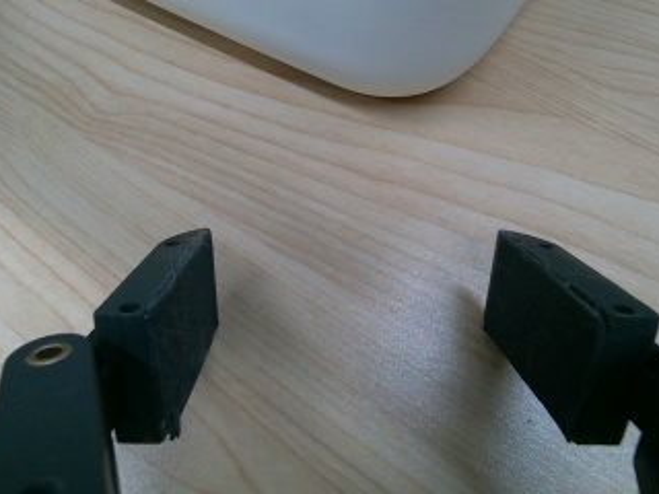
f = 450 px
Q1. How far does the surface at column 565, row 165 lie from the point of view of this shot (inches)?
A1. 5.1

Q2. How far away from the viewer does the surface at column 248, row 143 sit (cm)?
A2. 13.1

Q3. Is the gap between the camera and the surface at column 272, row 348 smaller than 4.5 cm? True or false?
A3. False.

